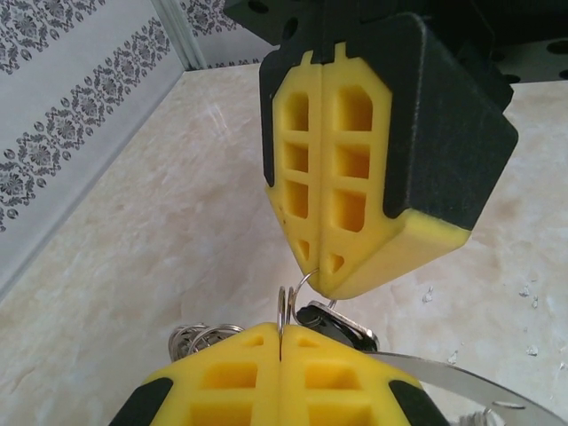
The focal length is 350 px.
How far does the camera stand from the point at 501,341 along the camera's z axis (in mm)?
257

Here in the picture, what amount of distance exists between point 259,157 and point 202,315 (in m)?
0.227

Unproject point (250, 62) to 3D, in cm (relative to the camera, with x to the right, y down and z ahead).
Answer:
(-5.9, -33.3, 75.4)

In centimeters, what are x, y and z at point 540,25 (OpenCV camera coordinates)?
(6.0, -4.4, 7.9)

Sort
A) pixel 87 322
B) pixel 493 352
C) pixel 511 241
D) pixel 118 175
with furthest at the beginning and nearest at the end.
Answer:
pixel 118 175, pixel 87 322, pixel 511 241, pixel 493 352

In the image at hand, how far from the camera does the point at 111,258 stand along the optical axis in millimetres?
428

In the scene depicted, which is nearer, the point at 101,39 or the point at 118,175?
the point at 118,175

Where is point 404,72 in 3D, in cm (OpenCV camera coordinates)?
(2.4, -2.7, 6.6)

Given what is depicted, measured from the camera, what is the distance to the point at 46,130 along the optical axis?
51.5cm

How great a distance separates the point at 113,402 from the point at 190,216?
0.703 feet

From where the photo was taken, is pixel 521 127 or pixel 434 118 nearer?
pixel 434 118

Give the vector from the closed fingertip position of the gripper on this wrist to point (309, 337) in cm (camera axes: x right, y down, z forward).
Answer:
(0.7, -0.5, -1.1)

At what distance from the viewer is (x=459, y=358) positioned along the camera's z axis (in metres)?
0.258

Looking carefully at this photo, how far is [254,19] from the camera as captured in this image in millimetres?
110

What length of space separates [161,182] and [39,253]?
0.197 m

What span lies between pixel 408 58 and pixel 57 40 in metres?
0.626

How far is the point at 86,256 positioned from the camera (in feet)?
1.456

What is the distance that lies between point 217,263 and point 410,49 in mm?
337

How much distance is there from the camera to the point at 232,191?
1.467 ft

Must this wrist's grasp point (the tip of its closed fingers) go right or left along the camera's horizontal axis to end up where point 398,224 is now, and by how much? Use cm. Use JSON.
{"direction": "right", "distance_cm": 2.5}

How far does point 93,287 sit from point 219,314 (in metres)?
0.173

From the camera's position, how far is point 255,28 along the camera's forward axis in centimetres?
11.6

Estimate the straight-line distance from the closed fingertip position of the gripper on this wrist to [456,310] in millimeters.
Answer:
239

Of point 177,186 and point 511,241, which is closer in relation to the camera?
point 511,241

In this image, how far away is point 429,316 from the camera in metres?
0.282

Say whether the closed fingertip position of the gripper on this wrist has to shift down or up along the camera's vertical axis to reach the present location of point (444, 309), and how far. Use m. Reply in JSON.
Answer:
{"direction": "down", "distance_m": 0.042}

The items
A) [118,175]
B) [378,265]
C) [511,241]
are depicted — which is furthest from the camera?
[118,175]
